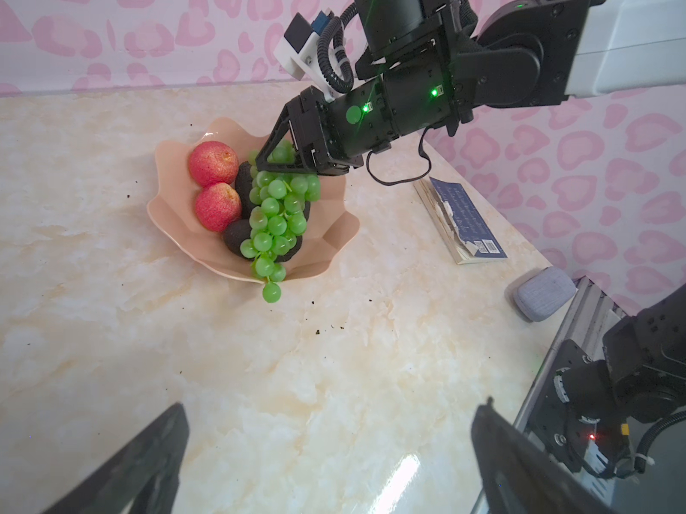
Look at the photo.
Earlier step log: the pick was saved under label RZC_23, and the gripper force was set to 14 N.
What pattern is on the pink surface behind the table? It has a pattern of pink hearts.
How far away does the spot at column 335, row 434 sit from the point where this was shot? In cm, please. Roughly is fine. Its depth is about 30 cm.
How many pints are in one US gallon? Eight pints
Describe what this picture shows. A black robot gripper holds a bunch of green grapes over a bowl of fruit on a marbled table, with a pink heart-patterned surface behind it.
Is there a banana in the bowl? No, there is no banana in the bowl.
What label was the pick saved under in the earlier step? The pick was saved under the label RZC_23.
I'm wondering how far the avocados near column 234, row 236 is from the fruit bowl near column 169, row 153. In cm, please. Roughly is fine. About 12 cm, straight-line.
